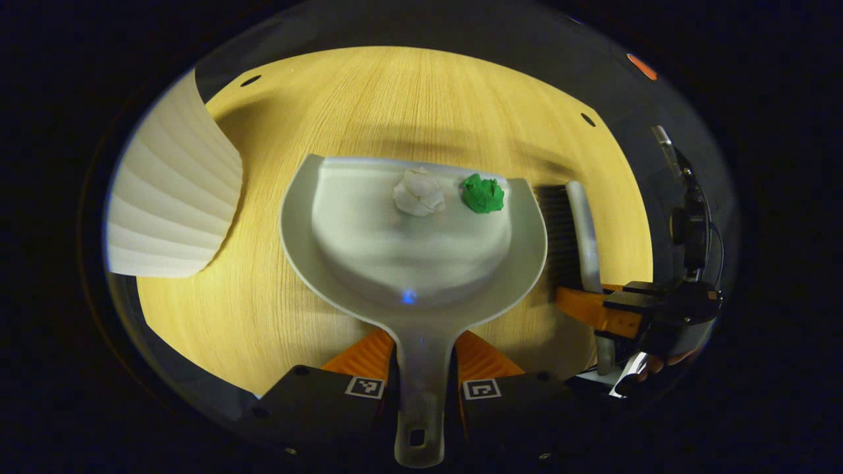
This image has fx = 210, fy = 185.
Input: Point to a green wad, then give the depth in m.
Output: 482,193, 0.173 metres
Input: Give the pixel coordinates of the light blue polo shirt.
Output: I can't see the light blue polo shirt here.
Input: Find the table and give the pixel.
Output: 276,310
